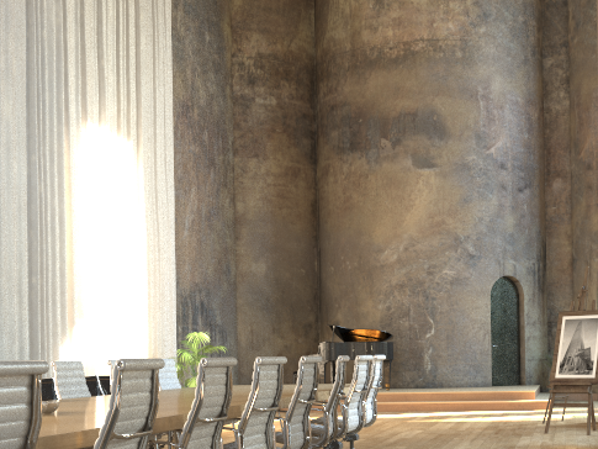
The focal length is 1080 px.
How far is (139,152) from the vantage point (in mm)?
17869

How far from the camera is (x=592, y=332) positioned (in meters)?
13.1

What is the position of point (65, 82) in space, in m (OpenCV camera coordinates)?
(-3.15, -1.90, 15.52)

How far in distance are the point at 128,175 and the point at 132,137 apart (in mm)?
673

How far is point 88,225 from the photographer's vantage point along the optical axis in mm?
15819

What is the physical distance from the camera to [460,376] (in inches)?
849

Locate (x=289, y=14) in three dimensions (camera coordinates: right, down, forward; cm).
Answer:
(-17, -451, 2435)

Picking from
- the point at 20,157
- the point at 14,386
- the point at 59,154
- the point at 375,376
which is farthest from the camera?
the point at 59,154

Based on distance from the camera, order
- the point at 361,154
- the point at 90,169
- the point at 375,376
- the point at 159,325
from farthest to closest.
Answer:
the point at 361,154 > the point at 159,325 > the point at 90,169 > the point at 375,376

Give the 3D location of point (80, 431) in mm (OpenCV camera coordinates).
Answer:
(-801, 761, 4019)

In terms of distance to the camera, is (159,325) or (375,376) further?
(159,325)

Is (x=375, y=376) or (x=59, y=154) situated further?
(x=59, y=154)

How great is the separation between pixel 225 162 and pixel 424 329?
211 inches

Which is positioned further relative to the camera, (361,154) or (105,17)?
(361,154)

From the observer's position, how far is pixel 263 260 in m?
23.3

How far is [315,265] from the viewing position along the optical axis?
2421 centimetres

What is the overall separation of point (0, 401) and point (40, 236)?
11605 mm

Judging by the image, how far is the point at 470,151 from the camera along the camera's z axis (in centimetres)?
2216

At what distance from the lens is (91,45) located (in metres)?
16.5

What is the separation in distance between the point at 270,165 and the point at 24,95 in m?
9.75

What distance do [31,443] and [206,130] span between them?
1864 cm

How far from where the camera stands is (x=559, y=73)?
77.6 feet

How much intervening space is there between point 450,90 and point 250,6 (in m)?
4.75
